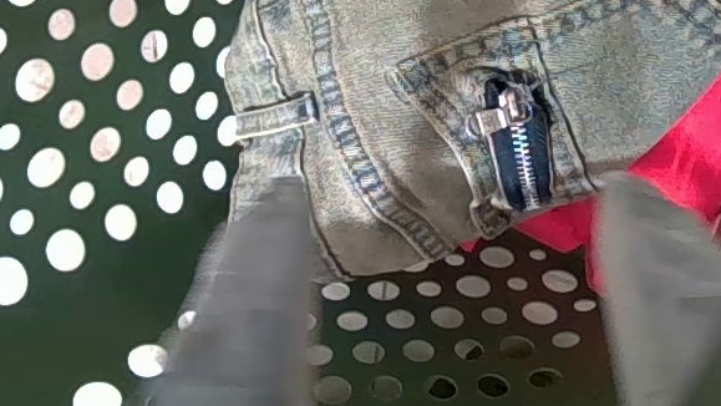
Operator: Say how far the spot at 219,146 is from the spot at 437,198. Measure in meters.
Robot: They're about 0.157 m apart.
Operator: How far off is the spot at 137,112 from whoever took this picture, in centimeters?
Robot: It's about 38.2 cm away.
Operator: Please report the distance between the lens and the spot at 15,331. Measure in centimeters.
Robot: Roughly 34.9 cm from the viewpoint.
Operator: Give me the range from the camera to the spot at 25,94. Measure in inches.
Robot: Estimated at 13.1 in.
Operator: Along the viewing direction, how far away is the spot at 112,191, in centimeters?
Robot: It's roughly 38.4 cm from the lens.
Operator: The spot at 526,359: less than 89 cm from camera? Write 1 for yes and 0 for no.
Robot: 1
